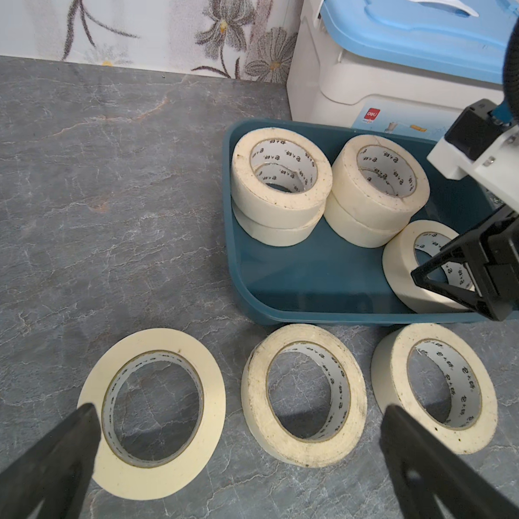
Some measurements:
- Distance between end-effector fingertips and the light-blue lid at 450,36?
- I estimate 43.9 centimetres.
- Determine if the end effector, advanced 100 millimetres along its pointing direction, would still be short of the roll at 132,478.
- No
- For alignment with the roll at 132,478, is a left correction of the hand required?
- Yes
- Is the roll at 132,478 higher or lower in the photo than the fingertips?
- The roll at 132,478 is lower in the photo.
